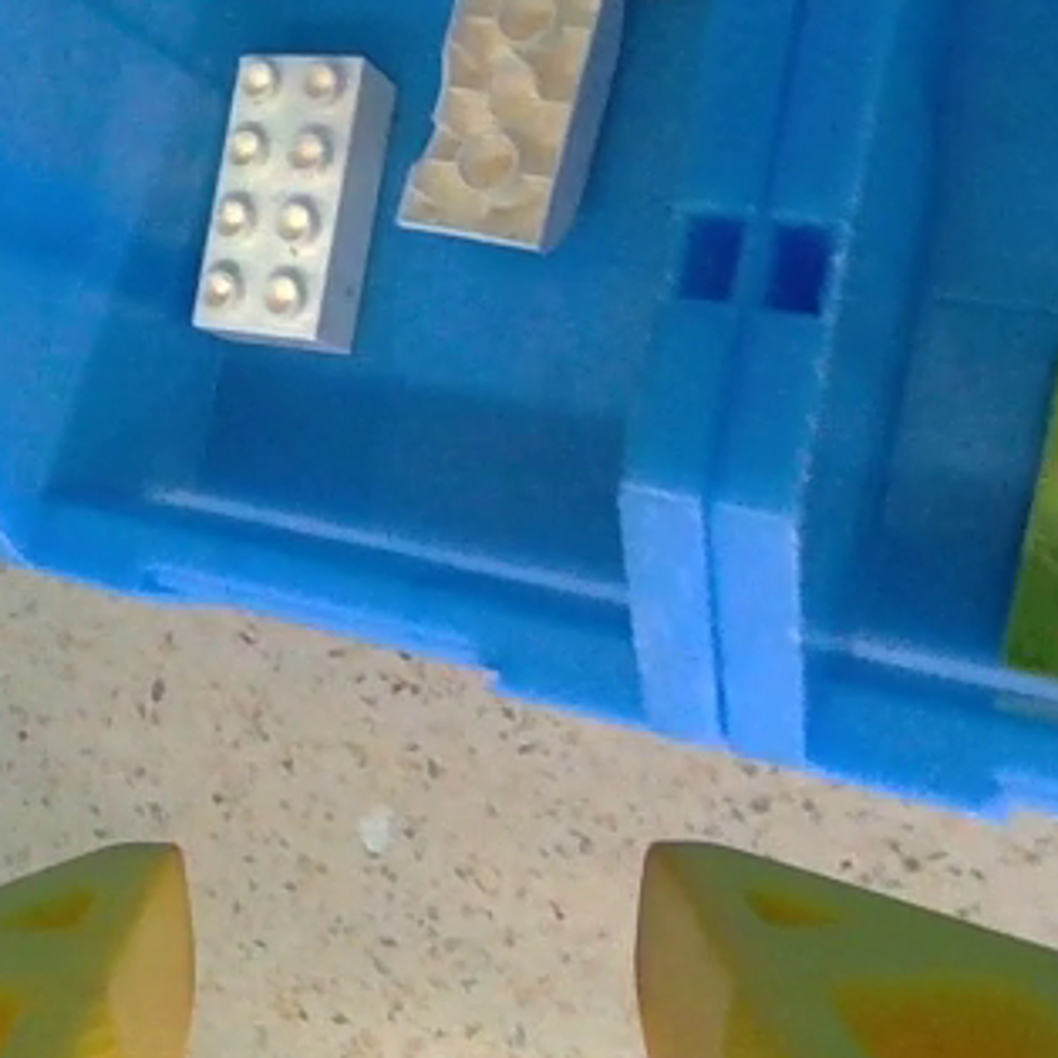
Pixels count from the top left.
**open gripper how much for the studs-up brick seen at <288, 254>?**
about 3.6 centimeters

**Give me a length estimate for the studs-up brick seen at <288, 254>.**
about 6.3 centimeters

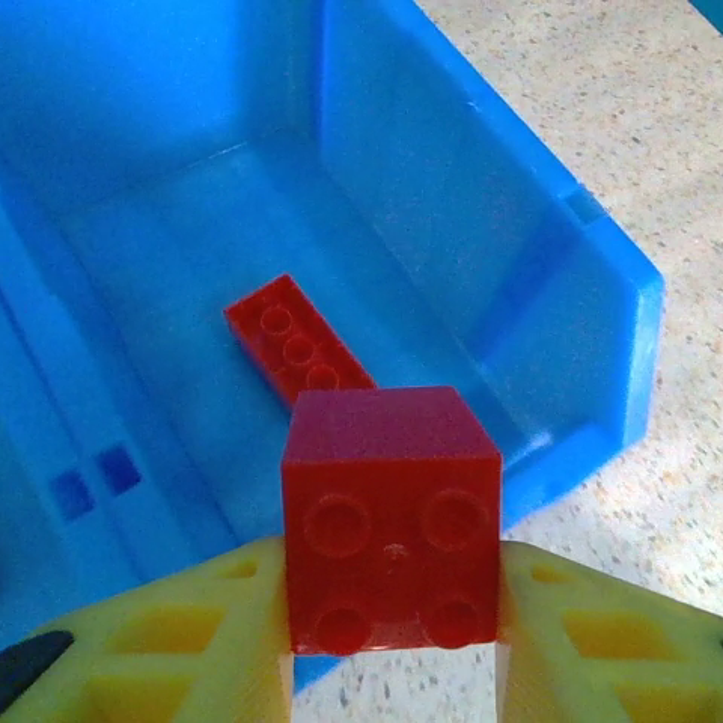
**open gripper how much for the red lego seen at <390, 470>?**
about 3.1 centimeters

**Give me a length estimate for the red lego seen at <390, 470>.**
about 4.7 centimeters

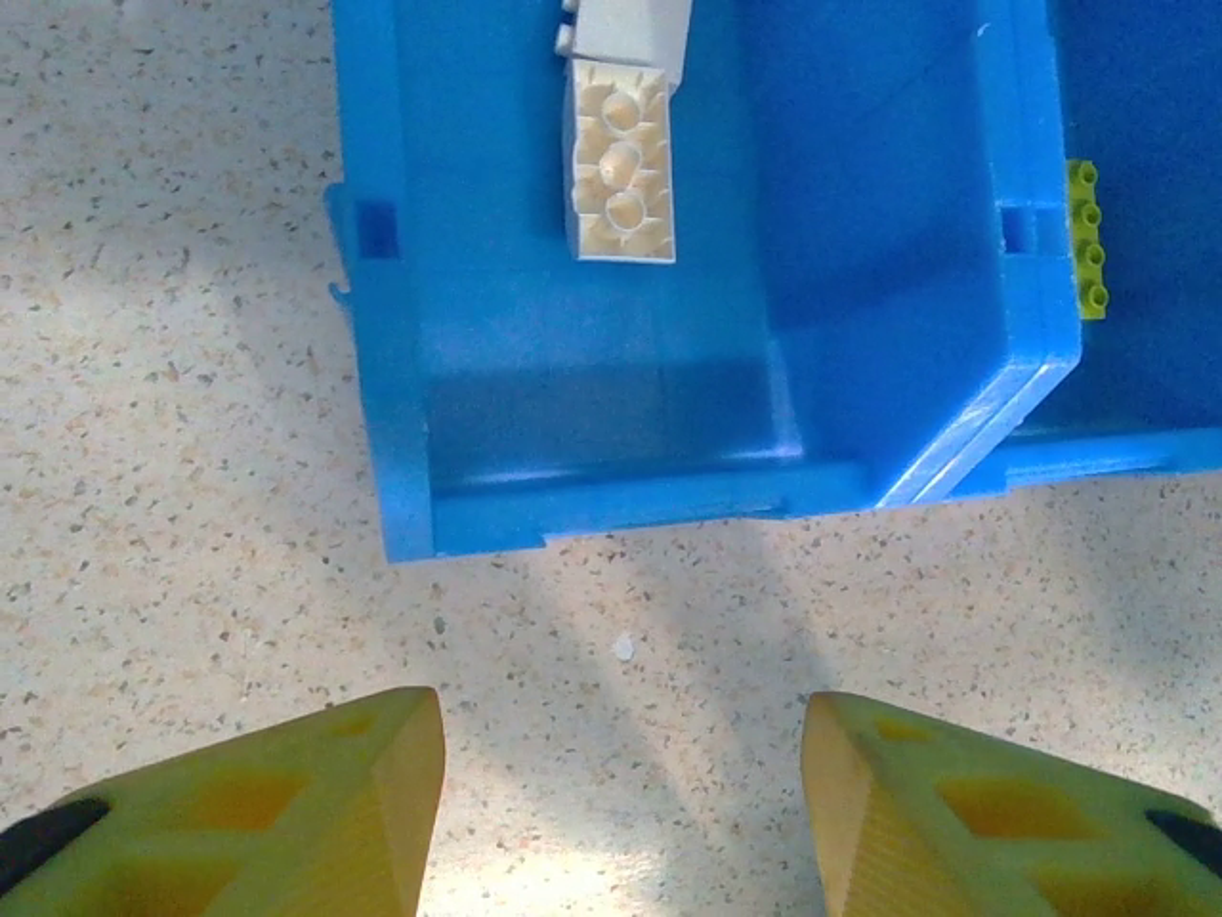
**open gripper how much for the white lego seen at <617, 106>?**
about 3.4 centimeters

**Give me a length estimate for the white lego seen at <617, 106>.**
about 6.3 centimeters

